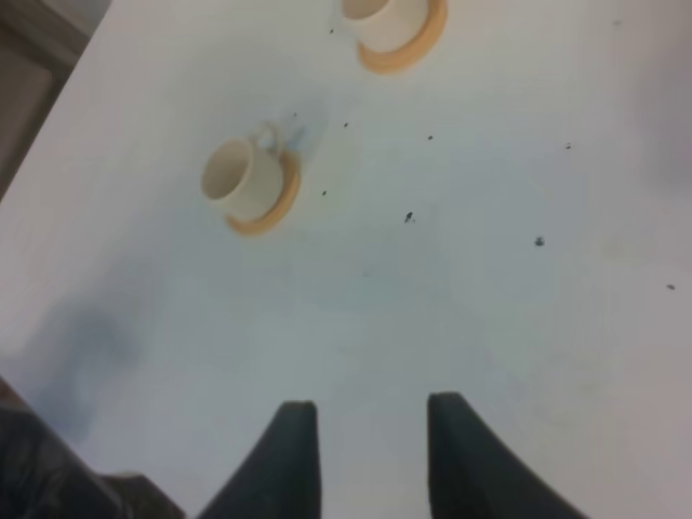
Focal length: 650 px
the spot at (361, 42) camera depth (centimetres): 50.0
which farther the spot at (660, 285) or the spot at (398, 147): spot at (398, 147)
distance camera to the spot at (582, 200) (centimetres): 36.5
